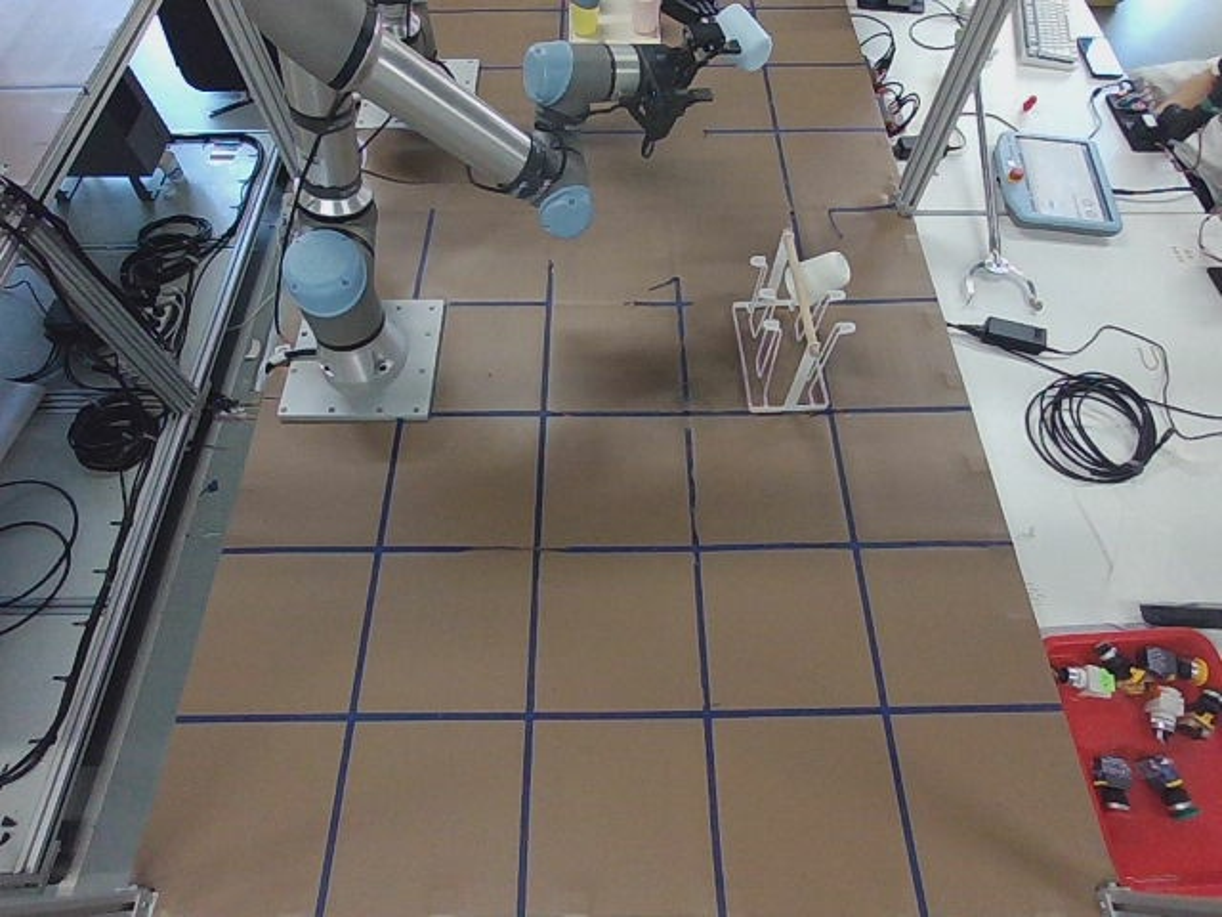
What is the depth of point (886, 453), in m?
1.137
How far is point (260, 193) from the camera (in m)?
2.394
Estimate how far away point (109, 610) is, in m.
1.696
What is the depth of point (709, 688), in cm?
96.0
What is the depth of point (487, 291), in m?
1.315
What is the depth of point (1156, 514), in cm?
115.4
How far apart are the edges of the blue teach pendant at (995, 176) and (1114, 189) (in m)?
0.247
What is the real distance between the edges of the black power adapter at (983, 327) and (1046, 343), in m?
0.116
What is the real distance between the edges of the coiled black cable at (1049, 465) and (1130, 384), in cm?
23.5
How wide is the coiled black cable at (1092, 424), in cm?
19.5
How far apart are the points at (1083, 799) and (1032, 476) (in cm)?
51.3
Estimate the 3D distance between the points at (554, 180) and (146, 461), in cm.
154.5
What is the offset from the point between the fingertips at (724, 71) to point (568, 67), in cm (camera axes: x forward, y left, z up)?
-15.3, 23.3, -7.6
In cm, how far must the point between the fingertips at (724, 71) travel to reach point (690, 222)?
33.8
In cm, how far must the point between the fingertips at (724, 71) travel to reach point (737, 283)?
36.0
